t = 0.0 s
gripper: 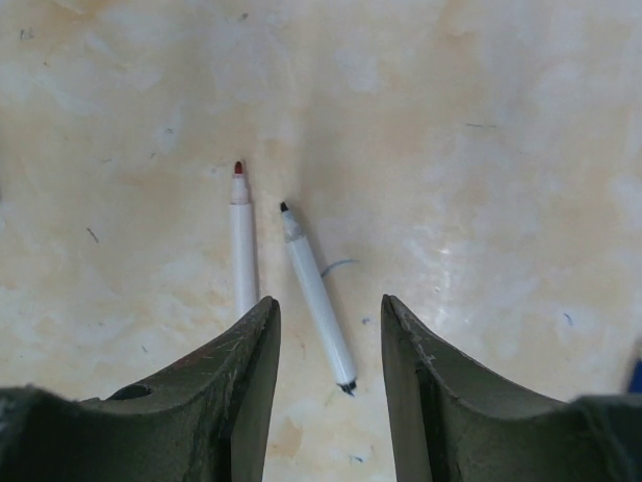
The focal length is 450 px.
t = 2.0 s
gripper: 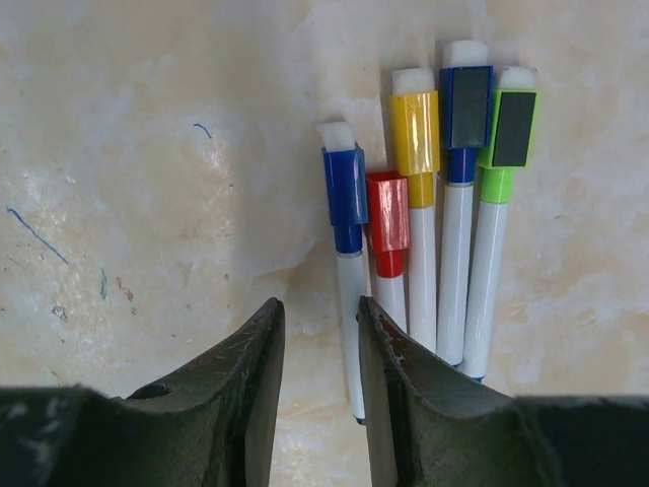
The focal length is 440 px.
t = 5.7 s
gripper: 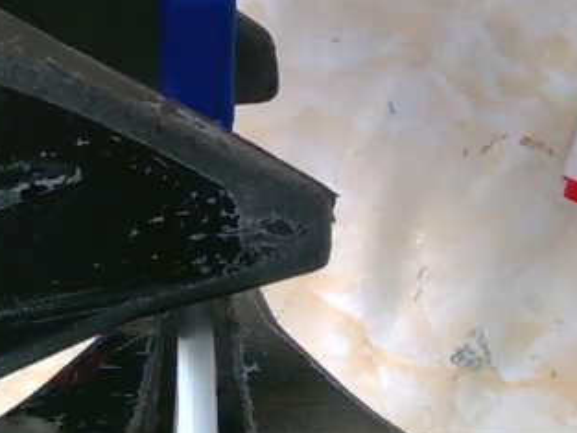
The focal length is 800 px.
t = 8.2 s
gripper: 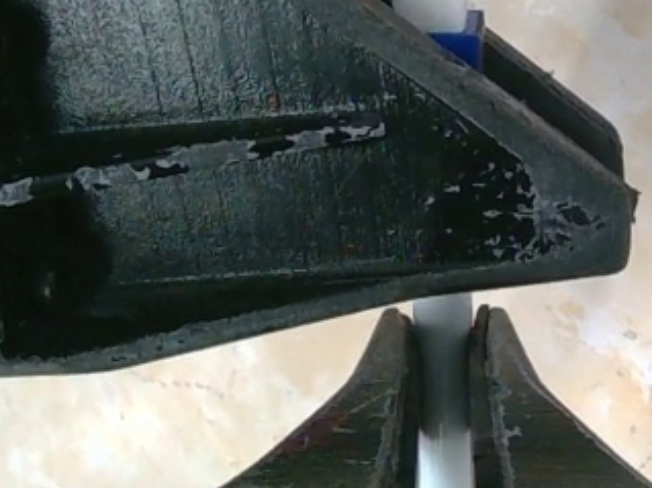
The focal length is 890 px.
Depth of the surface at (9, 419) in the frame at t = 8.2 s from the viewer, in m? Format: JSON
{"estimate_m": 0.398}
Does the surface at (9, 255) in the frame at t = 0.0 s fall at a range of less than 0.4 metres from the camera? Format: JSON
{"estimate": true}
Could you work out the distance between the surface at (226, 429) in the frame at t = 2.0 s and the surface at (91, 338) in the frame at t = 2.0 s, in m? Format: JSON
{"estimate_m": 0.118}
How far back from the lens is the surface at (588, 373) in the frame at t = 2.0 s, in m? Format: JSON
{"estimate_m": 0.177}
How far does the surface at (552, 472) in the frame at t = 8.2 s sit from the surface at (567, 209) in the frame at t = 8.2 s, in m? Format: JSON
{"estimate_m": 0.042}
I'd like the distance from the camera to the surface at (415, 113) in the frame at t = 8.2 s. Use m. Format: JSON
{"estimate_m": 0.106}
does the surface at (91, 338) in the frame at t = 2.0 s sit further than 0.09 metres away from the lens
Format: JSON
{"estimate": true}
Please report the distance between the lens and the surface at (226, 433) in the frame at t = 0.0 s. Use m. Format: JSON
{"estimate_m": 0.074}
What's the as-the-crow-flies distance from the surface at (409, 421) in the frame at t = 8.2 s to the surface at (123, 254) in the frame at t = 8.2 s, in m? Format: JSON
{"estimate_m": 0.046}
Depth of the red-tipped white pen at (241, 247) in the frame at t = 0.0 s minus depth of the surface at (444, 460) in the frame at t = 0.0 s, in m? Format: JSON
{"estimate_m": 0.130}
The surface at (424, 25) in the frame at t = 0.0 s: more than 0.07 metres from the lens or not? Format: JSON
{"estimate": true}
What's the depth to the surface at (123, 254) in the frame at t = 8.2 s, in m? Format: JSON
{"estimate_m": 0.120}
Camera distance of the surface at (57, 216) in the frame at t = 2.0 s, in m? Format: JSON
{"estimate_m": 0.144}
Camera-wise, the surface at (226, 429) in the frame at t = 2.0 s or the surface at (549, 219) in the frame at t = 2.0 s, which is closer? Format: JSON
{"estimate": "surface at (226, 429) in the frame at t = 2.0 s"}
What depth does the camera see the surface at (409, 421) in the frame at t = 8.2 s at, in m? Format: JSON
{"estimate_m": 0.095}
